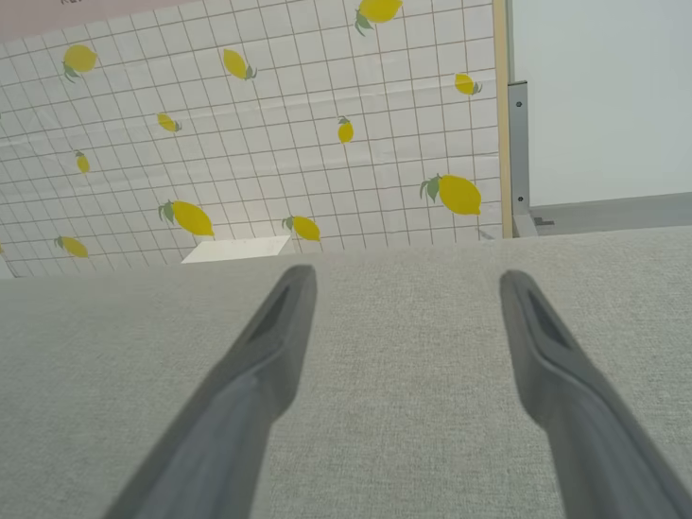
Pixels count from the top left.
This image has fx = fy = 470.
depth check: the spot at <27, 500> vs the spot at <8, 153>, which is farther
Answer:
the spot at <8, 153>
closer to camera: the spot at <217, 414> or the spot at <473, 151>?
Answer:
the spot at <217, 414>
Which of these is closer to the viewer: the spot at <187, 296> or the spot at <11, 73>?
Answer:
the spot at <187, 296>
